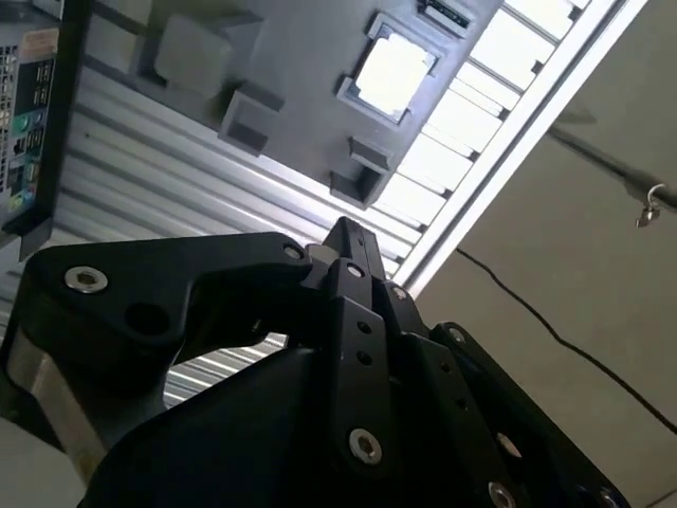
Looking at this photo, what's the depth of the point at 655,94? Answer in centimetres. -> Around 112.4cm.
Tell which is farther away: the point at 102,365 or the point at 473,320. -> The point at 473,320.
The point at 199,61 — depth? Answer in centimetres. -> Around 18.7cm.
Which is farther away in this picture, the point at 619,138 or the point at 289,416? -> The point at 619,138.
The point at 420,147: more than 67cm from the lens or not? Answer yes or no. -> No.
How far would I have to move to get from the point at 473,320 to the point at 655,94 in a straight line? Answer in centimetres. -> Around 87.2cm.
